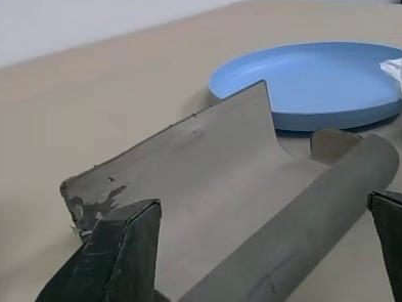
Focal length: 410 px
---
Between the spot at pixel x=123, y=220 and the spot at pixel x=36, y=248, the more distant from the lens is the spot at pixel x=36, y=248.
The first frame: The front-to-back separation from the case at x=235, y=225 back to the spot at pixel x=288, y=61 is 226 mm.
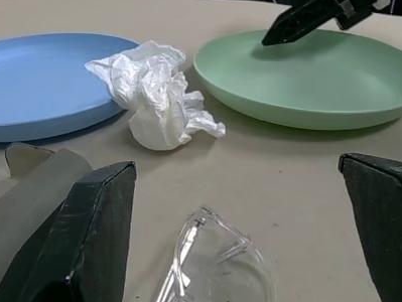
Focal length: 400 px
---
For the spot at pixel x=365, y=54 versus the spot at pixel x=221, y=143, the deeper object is the spot at pixel x=365, y=54.
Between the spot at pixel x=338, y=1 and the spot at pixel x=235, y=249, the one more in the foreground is the spot at pixel x=235, y=249.
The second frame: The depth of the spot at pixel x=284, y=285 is 173 mm.
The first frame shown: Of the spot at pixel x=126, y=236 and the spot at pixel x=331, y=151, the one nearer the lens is the spot at pixel x=126, y=236.
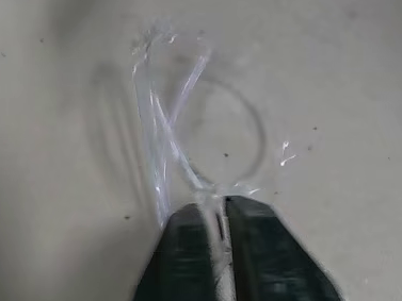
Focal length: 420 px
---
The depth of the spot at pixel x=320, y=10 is 165 mm.
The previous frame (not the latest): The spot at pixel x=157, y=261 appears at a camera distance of 182 mm.
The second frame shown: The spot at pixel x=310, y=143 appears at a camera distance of 265 mm.
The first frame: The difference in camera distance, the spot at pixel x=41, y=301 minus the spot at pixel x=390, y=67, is -210 mm.
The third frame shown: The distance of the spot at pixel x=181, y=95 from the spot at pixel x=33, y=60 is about 57 mm.
